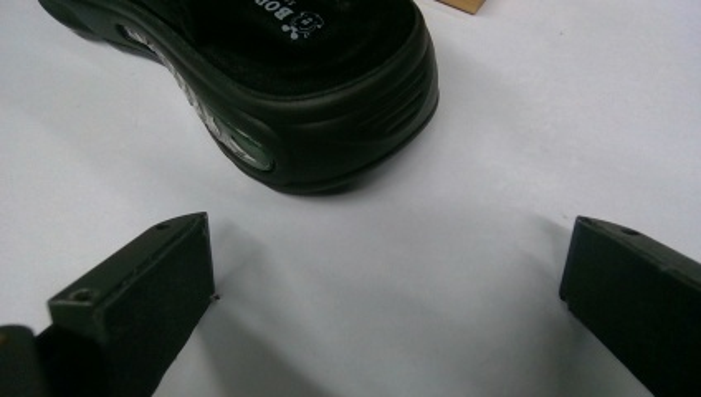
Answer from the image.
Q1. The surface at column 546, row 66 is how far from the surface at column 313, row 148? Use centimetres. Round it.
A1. Close to 10 centimetres.

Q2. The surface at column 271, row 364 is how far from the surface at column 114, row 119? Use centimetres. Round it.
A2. Close to 10 centimetres.

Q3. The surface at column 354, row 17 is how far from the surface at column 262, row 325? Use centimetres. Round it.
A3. Close to 9 centimetres.

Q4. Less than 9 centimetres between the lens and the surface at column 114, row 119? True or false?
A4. False.

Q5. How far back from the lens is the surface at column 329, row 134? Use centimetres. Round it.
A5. I'd say 9 centimetres.

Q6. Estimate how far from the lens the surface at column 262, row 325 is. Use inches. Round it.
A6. That's 4 inches.

